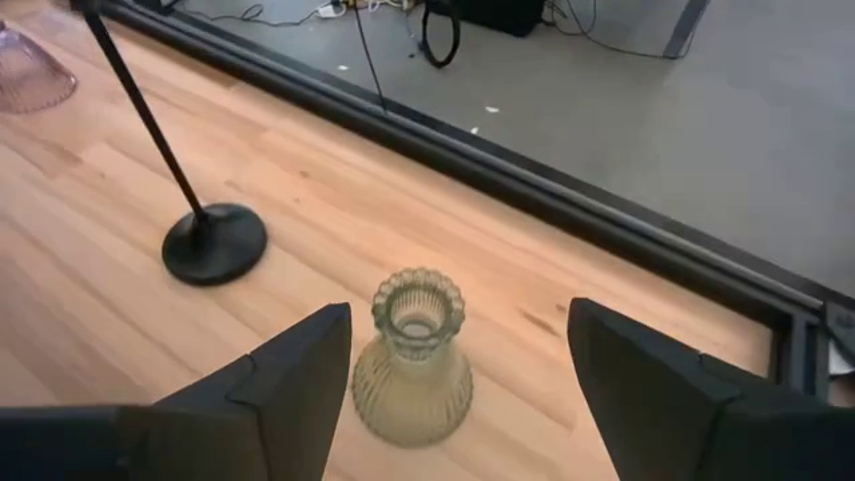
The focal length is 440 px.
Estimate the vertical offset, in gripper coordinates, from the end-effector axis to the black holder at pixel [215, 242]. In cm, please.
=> 4.6 cm down
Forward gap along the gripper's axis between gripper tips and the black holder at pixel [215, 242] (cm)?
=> 17.7 cm
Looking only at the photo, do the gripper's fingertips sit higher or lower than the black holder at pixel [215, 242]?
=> lower
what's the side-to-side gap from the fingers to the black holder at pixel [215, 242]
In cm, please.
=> 15.1 cm to the left
